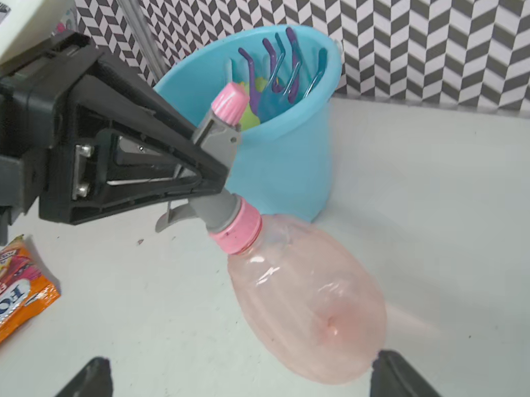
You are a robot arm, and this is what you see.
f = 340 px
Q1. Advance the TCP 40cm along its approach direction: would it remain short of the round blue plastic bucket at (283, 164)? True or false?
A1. false

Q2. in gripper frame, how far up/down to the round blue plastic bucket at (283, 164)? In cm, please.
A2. down 6.3cm

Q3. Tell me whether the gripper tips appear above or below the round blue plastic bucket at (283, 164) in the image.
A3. below

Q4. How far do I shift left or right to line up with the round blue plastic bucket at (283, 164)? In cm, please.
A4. right 6.0cm

